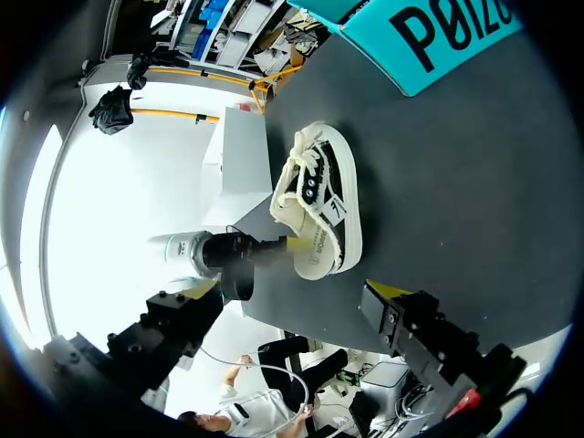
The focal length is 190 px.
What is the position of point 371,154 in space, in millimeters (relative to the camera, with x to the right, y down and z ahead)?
(120, -96, 267)

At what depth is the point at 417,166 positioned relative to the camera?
0.679 feet

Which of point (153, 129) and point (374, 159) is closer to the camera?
point (374, 159)

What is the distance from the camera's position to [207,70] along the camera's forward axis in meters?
1.572

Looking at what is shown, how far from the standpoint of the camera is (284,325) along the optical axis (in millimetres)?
469

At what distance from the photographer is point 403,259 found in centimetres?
22.3

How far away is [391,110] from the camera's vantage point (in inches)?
9.02

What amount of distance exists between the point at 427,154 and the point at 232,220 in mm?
664

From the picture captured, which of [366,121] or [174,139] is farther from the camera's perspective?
[174,139]

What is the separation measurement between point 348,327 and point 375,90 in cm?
41.0

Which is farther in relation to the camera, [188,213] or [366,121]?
[188,213]

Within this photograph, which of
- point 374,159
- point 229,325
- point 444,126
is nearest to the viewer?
point 444,126

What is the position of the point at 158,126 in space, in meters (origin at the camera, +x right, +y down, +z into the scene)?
(-1.372, -0.922, 1.429)

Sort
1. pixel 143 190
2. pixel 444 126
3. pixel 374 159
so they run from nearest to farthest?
1. pixel 444 126
2. pixel 374 159
3. pixel 143 190

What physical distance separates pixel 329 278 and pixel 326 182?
0.582 feet

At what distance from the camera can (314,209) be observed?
248 mm

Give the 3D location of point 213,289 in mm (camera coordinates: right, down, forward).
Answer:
(-46, 41, 97)

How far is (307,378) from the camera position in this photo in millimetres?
776

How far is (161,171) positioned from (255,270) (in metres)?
1.472

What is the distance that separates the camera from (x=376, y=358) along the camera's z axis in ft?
2.988

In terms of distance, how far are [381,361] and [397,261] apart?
1034 millimetres

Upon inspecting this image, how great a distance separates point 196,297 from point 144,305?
1.682m

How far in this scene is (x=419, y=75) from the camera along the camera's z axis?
0.155 m
